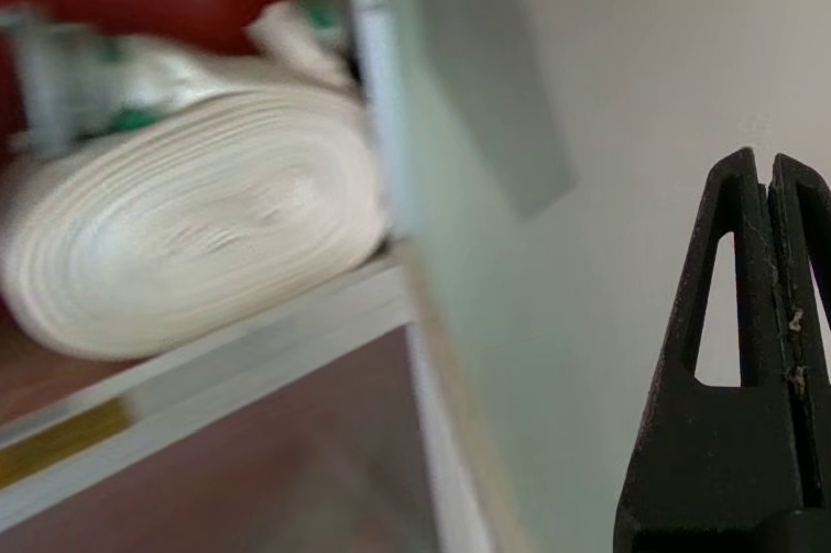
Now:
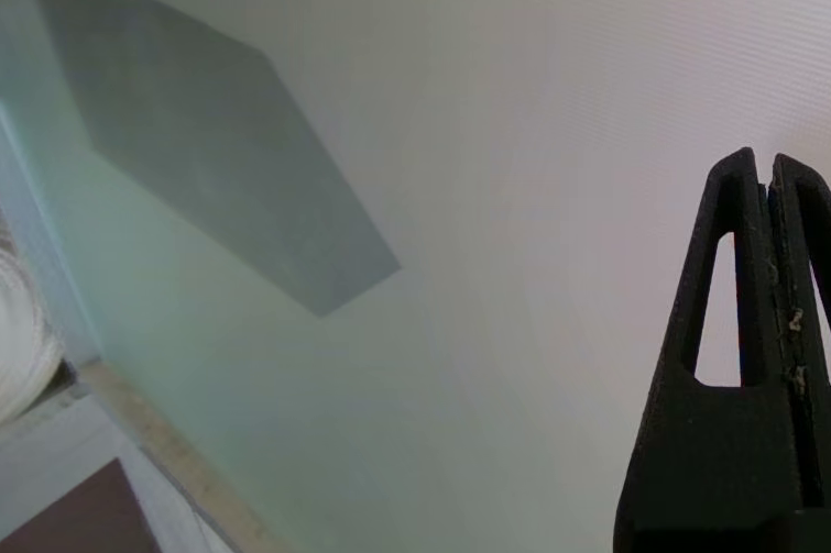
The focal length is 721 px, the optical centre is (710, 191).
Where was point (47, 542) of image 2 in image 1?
[352, 374]
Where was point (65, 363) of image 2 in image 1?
[388, 236]
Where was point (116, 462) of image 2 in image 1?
[403, 327]
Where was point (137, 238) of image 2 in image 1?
[461, 136]
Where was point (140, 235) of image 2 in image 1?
[464, 134]
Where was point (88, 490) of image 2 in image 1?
[383, 343]
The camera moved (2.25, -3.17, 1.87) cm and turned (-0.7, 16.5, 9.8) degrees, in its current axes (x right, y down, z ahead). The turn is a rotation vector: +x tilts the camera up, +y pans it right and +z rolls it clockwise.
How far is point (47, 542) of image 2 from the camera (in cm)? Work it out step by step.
Match in image 1: (352, 374)
Lens distortion: too large to triangulate
Depth: about 57.6 cm
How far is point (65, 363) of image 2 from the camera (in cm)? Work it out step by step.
Match in image 1: (388, 236)
Lens distortion: too large to triangulate
Depth: about 57.3 cm
